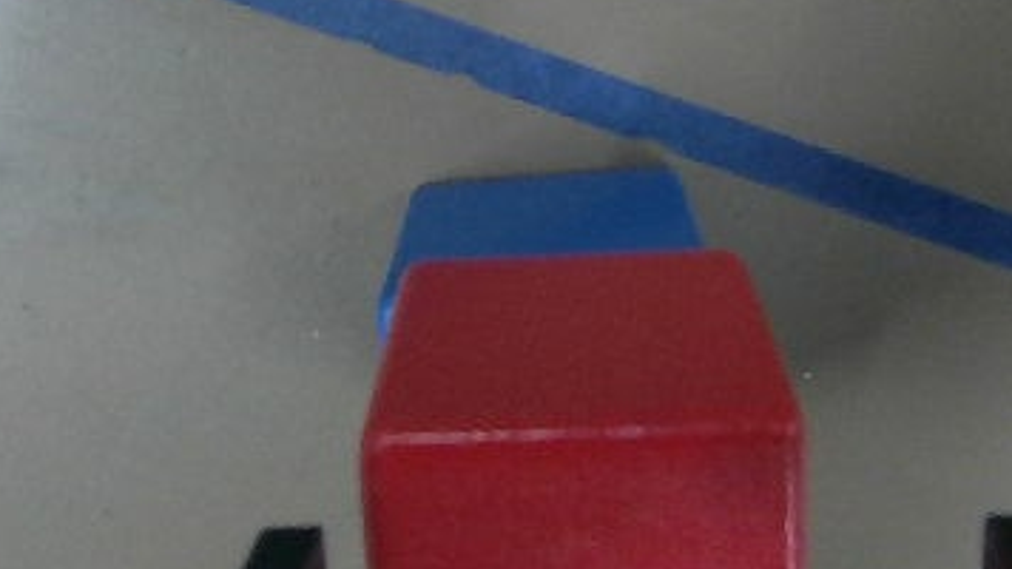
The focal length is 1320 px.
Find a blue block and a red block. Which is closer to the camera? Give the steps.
Blue block: pixel (598, 209), depth ≈ 21.9 cm
Red block: pixel (587, 442), depth ≈ 14.0 cm
Depths: 14.0 < 21.9
Closer: red block
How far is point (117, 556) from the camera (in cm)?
25.7
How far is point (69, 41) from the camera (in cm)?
22.9
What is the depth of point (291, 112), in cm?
23.3
